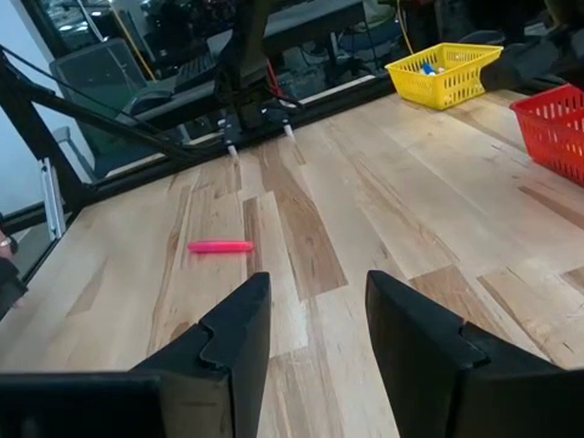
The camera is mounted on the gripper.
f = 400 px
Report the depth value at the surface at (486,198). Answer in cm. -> 37.0 centimetres
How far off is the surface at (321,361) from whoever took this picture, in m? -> 0.272 metres
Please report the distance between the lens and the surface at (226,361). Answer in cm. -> 6.1 centimetres
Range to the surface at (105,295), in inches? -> 17.4 inches
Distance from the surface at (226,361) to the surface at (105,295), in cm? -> 43.5 centimetres
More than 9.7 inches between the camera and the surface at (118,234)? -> yes
